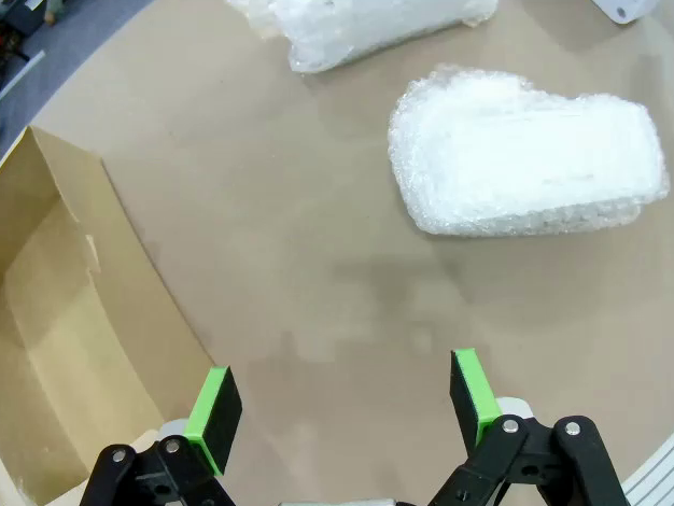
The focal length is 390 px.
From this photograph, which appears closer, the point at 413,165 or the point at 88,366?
the point at 413,165

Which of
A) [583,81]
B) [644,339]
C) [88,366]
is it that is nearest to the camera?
[644,339]

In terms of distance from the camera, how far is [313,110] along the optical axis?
26.7 cm

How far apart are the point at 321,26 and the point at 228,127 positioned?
10.6 cm

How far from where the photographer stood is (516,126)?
16.4cm

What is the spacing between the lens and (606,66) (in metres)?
0.236

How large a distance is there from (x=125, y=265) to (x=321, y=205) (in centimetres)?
13.8

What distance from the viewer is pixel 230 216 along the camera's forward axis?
0.268 meters

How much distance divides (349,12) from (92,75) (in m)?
0.277

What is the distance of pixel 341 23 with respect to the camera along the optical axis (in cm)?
21.6

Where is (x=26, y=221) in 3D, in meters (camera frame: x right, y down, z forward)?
(-0.284, -0.030, 0.277)

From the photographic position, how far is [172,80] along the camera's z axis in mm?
292

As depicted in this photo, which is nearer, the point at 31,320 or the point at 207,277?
the point at 207,277

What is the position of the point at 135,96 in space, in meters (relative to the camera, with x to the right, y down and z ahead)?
(-0.180, -0.140, 0.298)

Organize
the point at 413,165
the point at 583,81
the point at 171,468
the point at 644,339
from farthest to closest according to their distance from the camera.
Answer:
1. the point at 583,81
2. the point at 644,339
3. the point at 413,165
4. the point at 171,468

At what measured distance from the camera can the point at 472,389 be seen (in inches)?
4.29

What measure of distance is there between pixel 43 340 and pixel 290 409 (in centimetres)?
24.6

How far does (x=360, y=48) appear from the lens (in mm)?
245

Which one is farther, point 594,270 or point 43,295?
point 43,295

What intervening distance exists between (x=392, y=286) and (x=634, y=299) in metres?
0.176

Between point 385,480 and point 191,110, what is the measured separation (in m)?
0.311

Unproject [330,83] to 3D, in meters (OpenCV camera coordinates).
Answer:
(-0.005, -0.124, 0.268)

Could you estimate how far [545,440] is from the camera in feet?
0.279
